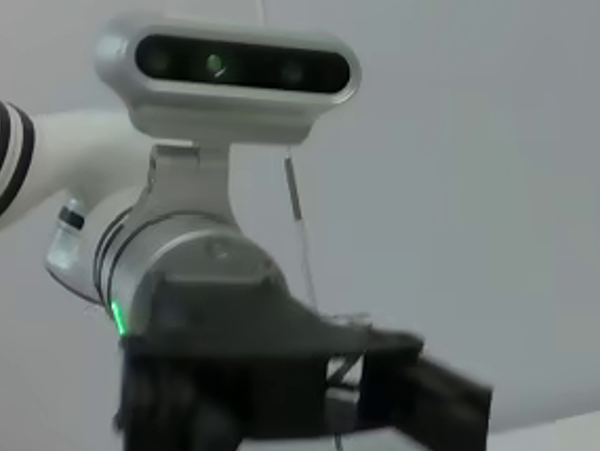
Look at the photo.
How far is point (436, 97) from where the picture was taken?
a) 86.2 cm b) 150.7 cm c) 49.4 cm d) 263.2 cm
a
How far does point (563, 133) sit from point (249, 17)?
a) 23.0 cm b) 15.1 cm c) 34.8 cm d) 52.9 cm
a
dist point (449, 211) to point (436, 97)?
a) 7.9 cm b) 11.6 cm
a
Estimate the distance from the camera to point (449, 211).
a) 242.8 cm b) 87.2 cm c) 405.1 cm d) 145.5 cm
b
Based on this photo, what's the distance between point (333, 213) and point (89, 439)?
a) 44.3 cm b) 10.5 cm c) 21.6 cm
c
the depth at point (89, 439)?
a) 181.0 cm b) 85.7 cm
b
In this image, is point (563, 133) over 200 cm away from the camera?
a) No b) Yes
a
